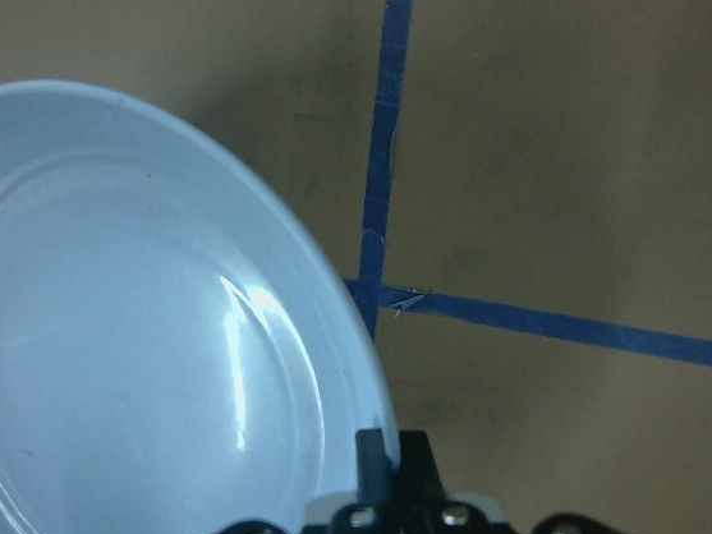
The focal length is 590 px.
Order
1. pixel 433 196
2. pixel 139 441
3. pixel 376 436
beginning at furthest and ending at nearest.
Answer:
pixel 433 196, pixel 139 441, pixel 376 436

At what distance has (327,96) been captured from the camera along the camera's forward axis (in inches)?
8.85

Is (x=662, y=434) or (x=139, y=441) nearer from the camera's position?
(x=139, y=441)

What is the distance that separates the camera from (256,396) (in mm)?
187

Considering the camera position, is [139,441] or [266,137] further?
[266,137]

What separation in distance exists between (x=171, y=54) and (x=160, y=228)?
89mm

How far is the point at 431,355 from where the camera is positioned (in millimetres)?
243

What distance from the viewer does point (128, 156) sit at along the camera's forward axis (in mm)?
177

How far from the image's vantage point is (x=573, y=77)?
203 mm

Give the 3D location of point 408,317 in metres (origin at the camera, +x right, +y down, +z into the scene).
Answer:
(0.021, 0.020, 0.241)

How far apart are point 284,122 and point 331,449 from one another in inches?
4.94

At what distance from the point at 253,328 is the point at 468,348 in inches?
3.74

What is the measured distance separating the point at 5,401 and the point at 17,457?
2.1cm

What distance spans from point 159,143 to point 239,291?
0.05 metres

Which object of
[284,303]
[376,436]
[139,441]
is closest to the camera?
[376,436]

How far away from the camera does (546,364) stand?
0.763ft

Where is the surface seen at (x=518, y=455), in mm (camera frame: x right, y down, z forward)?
(67, 78, 246)

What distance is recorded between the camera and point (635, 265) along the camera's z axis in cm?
21.5

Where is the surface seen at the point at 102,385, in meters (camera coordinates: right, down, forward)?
(-0.086, 0.040, 0.202)

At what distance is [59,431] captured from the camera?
20.9 centimetres

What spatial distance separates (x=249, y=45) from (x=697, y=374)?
0.688 ft

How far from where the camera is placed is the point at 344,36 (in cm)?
21.7

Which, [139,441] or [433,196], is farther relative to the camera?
[433,196]
